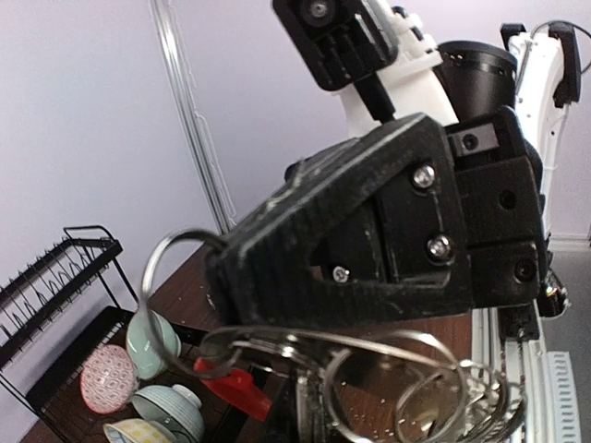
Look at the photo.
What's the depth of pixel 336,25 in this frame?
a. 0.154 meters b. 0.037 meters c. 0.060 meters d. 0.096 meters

d

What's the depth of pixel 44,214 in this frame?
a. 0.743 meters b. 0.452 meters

b

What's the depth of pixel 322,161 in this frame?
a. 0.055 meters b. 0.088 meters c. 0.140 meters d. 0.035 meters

b

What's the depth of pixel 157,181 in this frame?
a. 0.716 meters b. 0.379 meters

a

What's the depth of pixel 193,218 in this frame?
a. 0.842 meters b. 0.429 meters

a

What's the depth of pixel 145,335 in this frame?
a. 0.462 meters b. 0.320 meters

a

